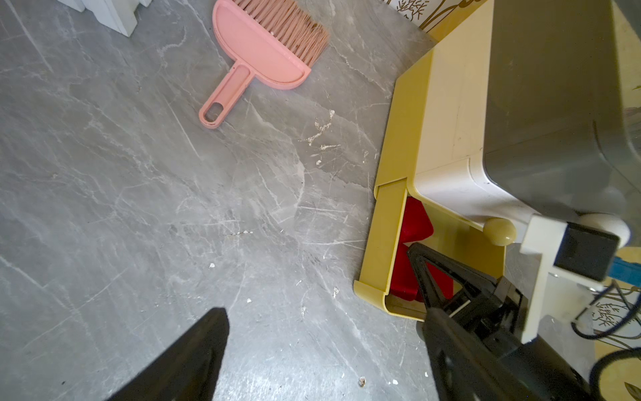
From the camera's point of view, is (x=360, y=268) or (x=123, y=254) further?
(x=360, y=268)

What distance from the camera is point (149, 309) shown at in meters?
0.196

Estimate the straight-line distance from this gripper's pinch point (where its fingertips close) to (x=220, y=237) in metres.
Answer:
0.166

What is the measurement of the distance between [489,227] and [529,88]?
134 mm

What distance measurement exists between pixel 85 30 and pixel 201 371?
0.947ft

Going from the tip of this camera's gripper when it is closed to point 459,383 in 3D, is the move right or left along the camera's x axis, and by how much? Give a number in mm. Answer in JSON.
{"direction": "right", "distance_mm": 44}

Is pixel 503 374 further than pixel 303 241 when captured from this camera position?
No

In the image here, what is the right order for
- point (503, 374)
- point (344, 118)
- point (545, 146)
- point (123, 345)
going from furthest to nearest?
1. point (344, 118)
2. point (123, 345)
3. point (545, 146)
4. point (503, 374)

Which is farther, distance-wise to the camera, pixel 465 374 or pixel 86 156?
pixel 86 156

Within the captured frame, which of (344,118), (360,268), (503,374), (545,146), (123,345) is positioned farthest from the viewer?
(344,118)

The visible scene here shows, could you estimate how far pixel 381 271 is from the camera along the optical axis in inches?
9.74

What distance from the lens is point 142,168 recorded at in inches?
8.11

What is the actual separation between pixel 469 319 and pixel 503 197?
0.105 meters

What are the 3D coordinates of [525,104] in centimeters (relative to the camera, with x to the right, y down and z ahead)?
(15.0, -6.2, 16.4)

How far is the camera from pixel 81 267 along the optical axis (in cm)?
18.2

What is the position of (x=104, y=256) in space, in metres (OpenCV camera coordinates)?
(-0.184, 0.049, 0.188)

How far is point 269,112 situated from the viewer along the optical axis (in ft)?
0.865

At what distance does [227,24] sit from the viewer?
0.252 meters

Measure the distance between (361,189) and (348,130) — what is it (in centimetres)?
7.8

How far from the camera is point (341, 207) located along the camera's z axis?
287 mm

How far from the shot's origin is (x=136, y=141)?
0.678ft

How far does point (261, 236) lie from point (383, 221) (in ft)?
0.473

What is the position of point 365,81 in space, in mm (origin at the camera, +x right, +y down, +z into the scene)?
(63, -157, 332)

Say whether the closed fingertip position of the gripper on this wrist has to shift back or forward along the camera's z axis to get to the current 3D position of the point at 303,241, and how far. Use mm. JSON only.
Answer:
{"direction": "forward", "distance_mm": 166}

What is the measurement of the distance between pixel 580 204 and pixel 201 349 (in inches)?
10.24

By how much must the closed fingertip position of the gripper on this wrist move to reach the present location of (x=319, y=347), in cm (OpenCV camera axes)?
(-0.4, 11.1, 15.7)

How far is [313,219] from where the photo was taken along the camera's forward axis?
270mm
